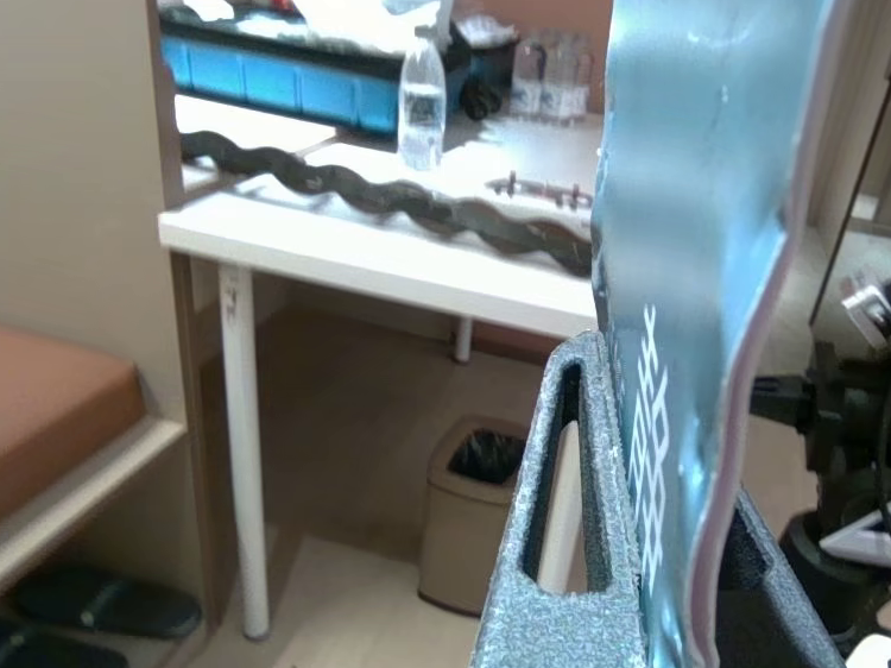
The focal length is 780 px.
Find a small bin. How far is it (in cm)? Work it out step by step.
Position in the image: (479, 452)
Edge pixels: (439, 605), (486, 419)
Span in pixels = sqrt((486 - 439)**2 + (605 - 419)**2) = 192 px
Real span ~ 34.1 cm
Depth = focal length * real span / span in pixels = 780 * 34.1 / 192 = 138.5 cm
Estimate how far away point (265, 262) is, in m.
0.869
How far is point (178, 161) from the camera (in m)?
0.885
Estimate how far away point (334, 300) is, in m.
2.224
